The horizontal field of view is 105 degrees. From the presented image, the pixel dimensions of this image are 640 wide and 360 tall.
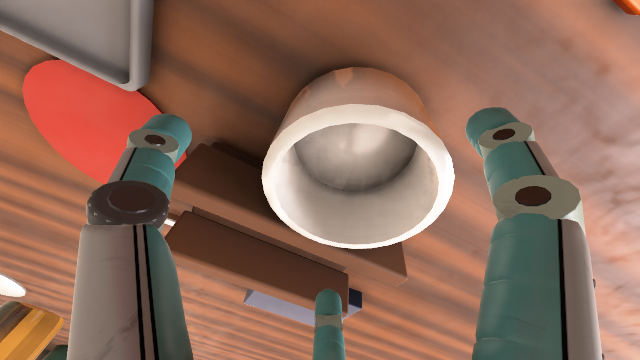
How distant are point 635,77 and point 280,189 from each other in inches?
7.60

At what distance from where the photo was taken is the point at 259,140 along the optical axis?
17.7cm

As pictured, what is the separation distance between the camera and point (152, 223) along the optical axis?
66 mm

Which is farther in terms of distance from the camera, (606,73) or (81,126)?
(81,126)

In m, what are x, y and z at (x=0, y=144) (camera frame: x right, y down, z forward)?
(-0.270, -0.030, 0.208)

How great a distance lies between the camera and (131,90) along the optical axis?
0.148 metres

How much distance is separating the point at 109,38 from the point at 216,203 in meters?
0.110

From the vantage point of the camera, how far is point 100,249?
5.5cm

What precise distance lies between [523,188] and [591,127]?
0.135 metres

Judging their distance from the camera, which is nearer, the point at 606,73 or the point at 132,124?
the point at 606,73

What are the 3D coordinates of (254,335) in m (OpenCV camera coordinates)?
(-0.117, 0.279, 0.443)

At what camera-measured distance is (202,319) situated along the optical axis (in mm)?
420

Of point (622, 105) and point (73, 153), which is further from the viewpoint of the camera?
point (73, 153)

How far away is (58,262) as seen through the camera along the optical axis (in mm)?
341

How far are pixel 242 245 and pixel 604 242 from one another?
0.303 metres

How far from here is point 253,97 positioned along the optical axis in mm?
157

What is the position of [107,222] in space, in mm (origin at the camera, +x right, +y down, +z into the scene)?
(-52, 10, 60)

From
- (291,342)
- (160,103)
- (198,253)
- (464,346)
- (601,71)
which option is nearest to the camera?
(601,71)

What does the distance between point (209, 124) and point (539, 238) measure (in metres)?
0.180

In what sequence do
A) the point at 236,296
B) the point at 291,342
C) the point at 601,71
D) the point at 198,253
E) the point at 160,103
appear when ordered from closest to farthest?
the point at 601,71, the point at 160,103, the point at 198,253, the point at 236,296, the point at 291,342

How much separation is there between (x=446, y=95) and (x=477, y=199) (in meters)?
0.092

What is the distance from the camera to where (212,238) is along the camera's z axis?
21.0 cm

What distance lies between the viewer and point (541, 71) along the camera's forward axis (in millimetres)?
130
